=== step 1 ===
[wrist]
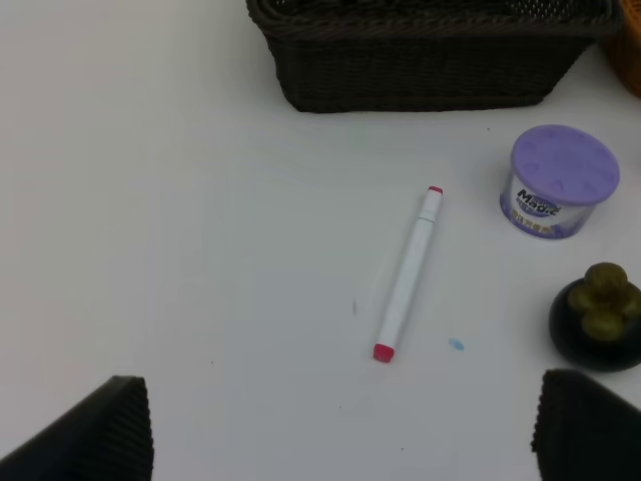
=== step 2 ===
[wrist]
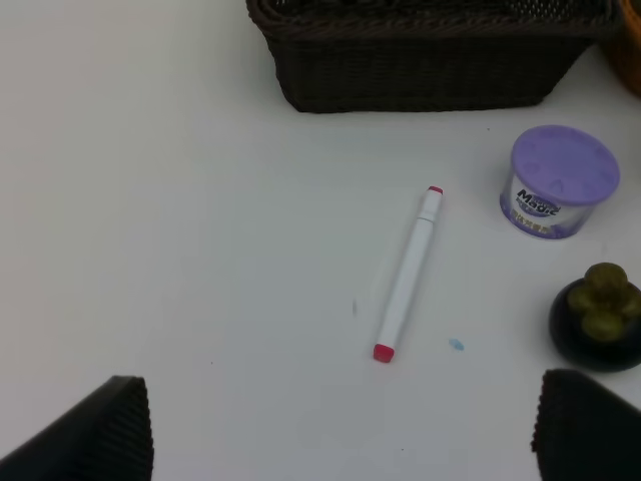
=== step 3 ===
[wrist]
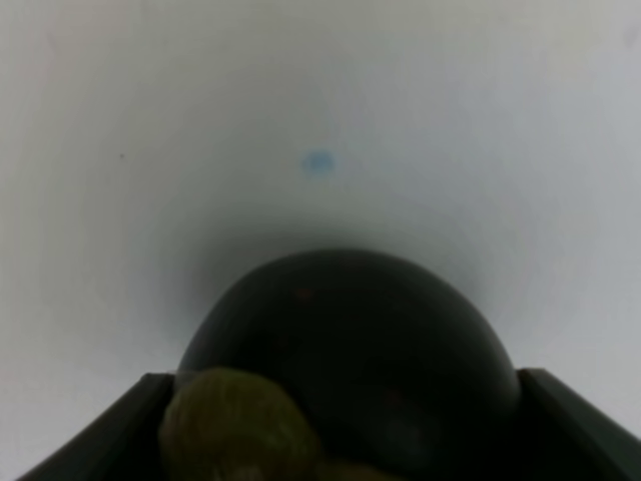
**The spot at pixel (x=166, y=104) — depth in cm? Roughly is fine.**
Around 12 centimeters.

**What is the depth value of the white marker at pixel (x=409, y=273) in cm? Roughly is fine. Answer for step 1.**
Around 55 centimeters.

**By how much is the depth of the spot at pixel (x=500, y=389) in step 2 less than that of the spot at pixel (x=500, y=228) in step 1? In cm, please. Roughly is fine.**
10 centimeters.

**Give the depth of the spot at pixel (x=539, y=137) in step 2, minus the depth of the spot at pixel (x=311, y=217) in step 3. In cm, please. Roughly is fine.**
43 centimeters.

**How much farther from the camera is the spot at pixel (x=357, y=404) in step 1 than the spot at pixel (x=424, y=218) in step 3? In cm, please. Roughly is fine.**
36 centimeters.

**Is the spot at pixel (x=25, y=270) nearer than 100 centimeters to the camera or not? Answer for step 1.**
Yes.

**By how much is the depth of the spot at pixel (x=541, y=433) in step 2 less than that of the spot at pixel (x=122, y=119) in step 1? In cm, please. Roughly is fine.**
54 centimeters.

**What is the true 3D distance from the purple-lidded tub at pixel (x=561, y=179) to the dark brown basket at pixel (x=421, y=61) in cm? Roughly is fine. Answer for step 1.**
Around 18 centimeters.

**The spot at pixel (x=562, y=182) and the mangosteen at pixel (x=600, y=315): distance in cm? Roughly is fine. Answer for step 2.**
Around 12 centimeters.

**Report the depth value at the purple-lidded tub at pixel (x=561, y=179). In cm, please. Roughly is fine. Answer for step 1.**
Around 53 centimeters.

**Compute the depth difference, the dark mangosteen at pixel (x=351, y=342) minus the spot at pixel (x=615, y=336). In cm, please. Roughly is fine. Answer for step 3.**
Around -5 centimeters.

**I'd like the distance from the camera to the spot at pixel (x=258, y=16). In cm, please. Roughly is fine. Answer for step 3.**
Around 12 centimeters.

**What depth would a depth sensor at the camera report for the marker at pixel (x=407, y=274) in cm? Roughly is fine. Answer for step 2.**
Around 55 centimeters.

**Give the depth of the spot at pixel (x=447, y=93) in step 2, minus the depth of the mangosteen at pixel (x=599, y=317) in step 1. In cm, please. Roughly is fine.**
18 centimeters.

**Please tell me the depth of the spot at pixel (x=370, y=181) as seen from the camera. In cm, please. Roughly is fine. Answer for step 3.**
Around 13 centimeters.

